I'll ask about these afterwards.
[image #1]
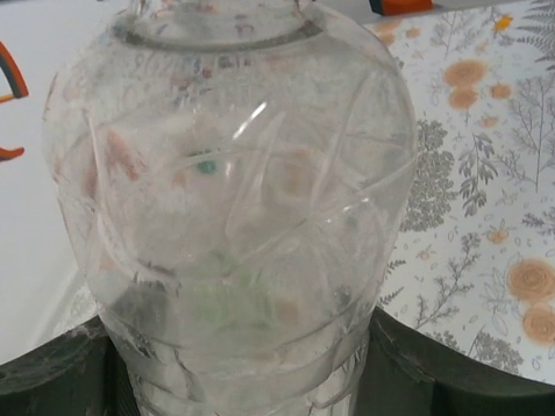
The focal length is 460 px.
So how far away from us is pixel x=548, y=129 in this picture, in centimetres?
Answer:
48.3 cm
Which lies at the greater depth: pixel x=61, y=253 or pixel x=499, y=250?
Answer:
Pixel x=61, y=253
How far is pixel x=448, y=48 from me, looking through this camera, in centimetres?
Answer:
60.9 cm
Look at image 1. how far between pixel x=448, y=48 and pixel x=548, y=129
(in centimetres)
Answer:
18.6 cm
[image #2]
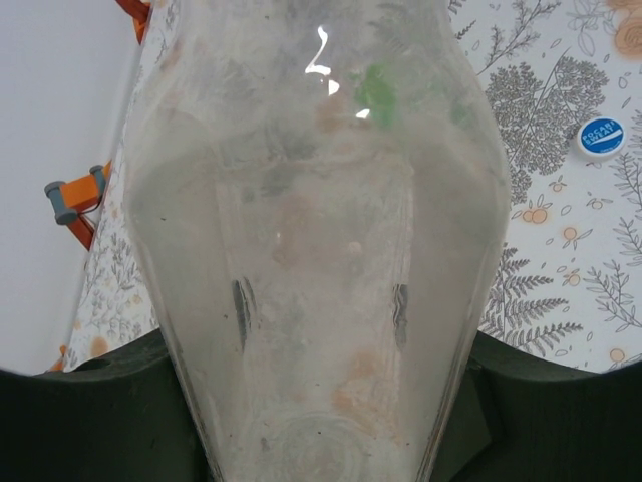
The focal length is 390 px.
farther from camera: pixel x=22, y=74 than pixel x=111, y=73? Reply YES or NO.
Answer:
NO
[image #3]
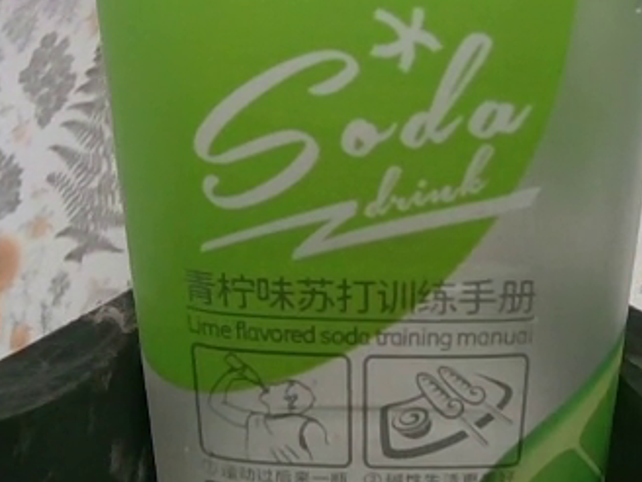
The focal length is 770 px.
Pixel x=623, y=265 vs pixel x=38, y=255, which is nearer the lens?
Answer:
Pixel x=623, y=265
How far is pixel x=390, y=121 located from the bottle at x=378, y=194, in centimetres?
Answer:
0.7 cm
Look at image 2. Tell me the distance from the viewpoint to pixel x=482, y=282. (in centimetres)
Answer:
31.4 cm
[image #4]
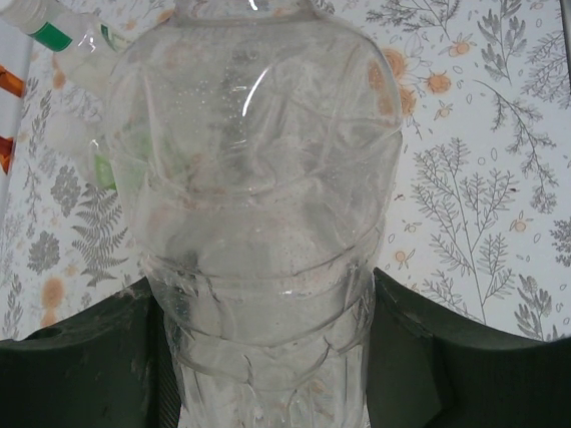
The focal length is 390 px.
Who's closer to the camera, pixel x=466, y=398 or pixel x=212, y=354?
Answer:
Pixel x=466, y=398
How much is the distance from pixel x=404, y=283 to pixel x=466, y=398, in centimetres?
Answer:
29.6 cm
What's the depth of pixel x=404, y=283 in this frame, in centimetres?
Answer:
34.7 cm
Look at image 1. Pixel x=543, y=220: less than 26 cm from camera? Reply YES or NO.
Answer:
NO
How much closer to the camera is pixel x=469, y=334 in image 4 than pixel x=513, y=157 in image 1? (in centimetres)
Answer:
40.4 cm
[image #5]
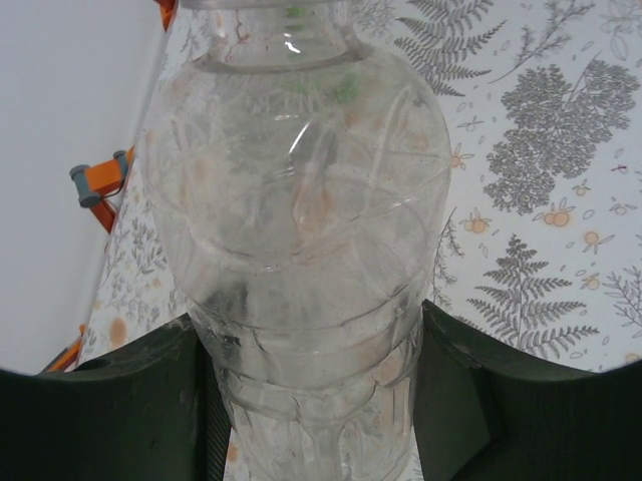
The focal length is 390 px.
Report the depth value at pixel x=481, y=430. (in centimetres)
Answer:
7.2 cm
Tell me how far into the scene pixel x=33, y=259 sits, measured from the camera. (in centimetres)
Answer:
55.0 cm
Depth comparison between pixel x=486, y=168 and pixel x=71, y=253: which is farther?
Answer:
Pixel x=71, y=253
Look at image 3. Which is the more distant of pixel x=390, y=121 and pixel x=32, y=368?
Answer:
Pixel x=32, y=368
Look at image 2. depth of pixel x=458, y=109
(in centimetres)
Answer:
33.5 cm
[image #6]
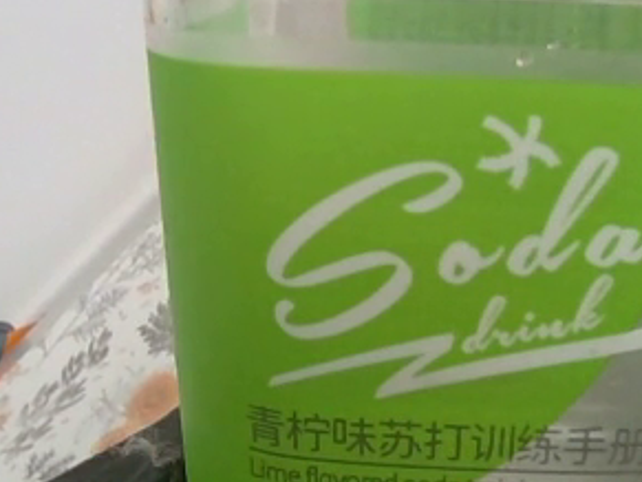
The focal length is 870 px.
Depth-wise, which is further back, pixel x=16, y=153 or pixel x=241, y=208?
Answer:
Pixel x=16, y=153
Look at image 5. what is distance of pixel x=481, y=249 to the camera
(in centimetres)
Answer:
32.7 cm
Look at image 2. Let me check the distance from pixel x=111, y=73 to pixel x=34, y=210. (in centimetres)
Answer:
22.4 cm
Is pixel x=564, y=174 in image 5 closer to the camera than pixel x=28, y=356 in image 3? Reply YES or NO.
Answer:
NO
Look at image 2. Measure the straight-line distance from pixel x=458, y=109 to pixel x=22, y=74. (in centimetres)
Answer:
51.9 cm
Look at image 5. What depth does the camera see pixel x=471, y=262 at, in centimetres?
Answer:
33.1 cm
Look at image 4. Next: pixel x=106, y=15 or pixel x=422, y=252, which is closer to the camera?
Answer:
Pixel x=422, y=252
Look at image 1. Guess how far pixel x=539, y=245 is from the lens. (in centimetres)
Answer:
41.9 cm
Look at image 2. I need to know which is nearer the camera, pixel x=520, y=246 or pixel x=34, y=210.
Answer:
Pixel x=520, y=246
